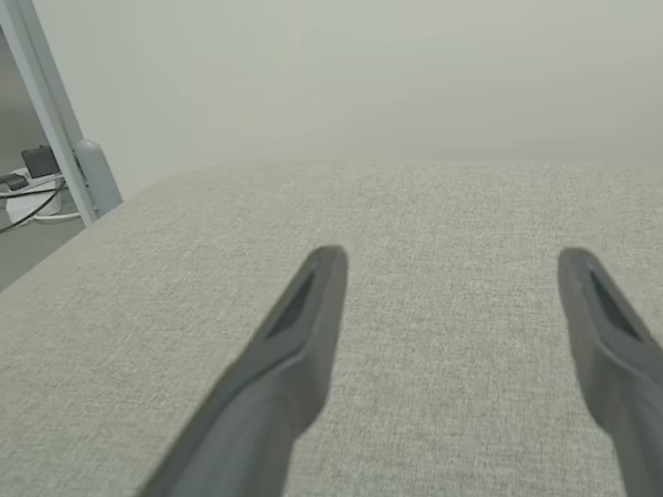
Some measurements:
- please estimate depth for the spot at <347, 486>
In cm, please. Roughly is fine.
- 21cm
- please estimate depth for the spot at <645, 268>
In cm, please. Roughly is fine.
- 27cm
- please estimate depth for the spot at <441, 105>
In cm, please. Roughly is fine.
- 72cm
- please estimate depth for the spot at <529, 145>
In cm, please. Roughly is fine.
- 70cm
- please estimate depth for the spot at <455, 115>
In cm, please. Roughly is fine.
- 72cm
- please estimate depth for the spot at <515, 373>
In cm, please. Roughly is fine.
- 23cm
